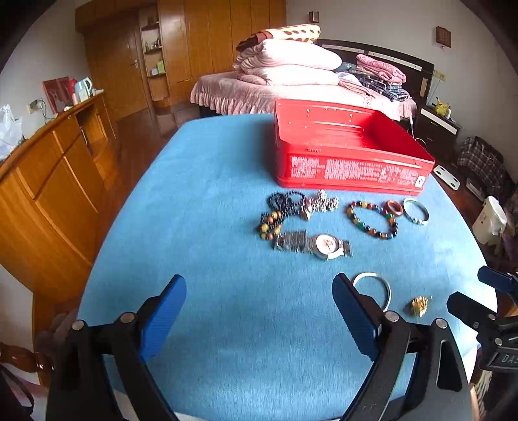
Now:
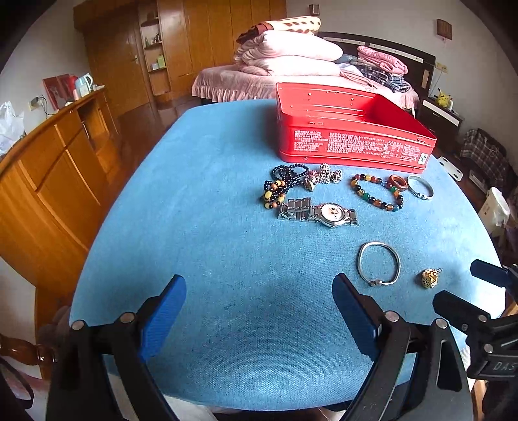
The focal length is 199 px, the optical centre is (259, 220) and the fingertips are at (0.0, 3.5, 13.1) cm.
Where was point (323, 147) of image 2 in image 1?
[321, 173]
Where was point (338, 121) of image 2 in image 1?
[336, 148]
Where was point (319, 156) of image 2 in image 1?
[315, 182]
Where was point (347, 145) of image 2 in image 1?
[344, 172]
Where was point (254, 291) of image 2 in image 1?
[250, 322]
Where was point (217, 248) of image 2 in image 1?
[214, 278]
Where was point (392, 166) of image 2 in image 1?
[389, 190]
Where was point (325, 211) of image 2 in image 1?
[320, 243]
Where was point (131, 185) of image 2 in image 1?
[130, 202]
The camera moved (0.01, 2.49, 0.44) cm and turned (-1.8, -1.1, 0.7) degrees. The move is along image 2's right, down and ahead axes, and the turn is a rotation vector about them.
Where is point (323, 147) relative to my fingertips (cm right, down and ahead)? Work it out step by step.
Match in image 1: (321, 173)
Lens distortion: too large to triangulate
Estimated depth ≈ 23.1 cm
Right of the camera ≈ 8.2 cm
Down from the camera ≈ -9.3 cm
Offset = (right, down, depth) − fingertips = (8.2, -9.3, 23.1) − (0.0, 3.5, 13.1) = (8.2, -12.8, 10.0) cm
Between the fingers? no
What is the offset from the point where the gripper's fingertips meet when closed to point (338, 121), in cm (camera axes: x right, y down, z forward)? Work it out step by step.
Match in image 1: (336, 148)
Lens distortion: too large to triangulate
Estimated depth ≈ 20.1 cm
Right of the camera ≈ 9.4 cm
Down from the camera ≈ -11.7 cm
Offset = (right, down, depth) − fingertips = (9.4, -11.7, 20.1) − (0.0, 3.5, 13.1) = (9.4, -15.2, 7.0) cm
Between the fingers? no
